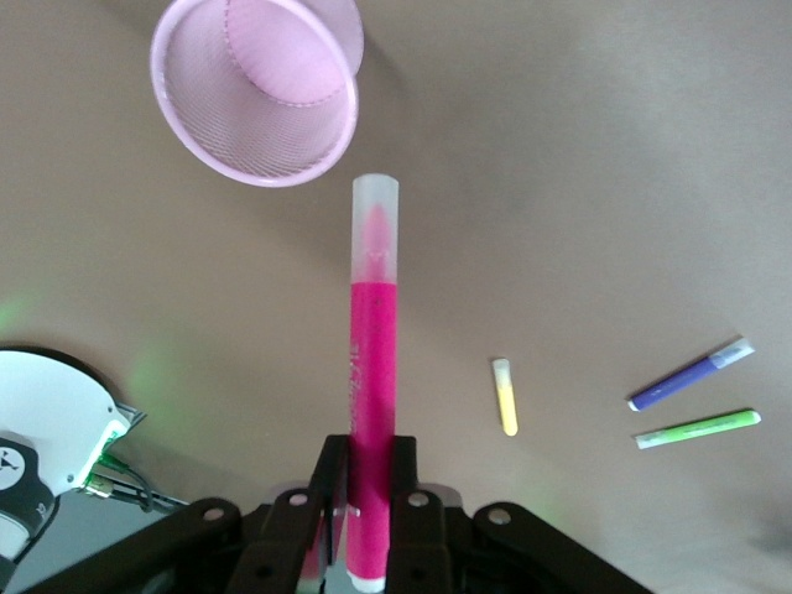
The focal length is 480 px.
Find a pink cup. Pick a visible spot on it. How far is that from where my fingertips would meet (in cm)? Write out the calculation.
Where the fingertips would meet: pixel (369, 483), depth ~ 16.4 cm
Pink cup: pixel (256, 89), depth ~ 29.7 cm
Ahead = object depth - fingertip depth = 29.7 - 16.4 = 13.3 cm
Right of the fingertips ~ -7.8 cm
Down from the fingertips ~ -19.5 cm
Distance = sqrt(ahead**2 + right**2 + down**2) = sqrt(13.3**2 + (-7.8)**2 + (-19.5)**2) = 24.9 cm
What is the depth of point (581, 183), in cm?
34.7
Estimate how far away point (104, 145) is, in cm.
33.1
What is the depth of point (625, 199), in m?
0.355
